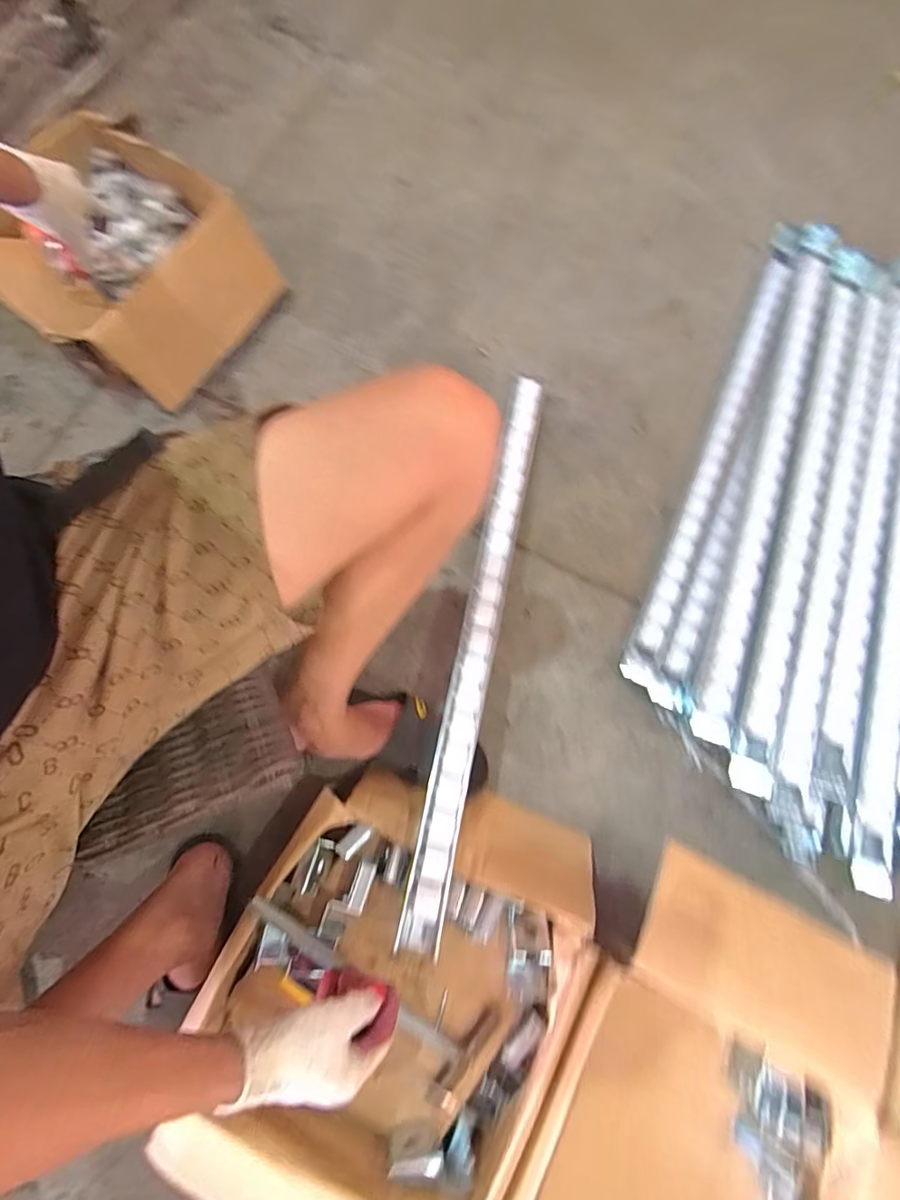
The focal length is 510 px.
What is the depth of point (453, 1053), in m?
0.516
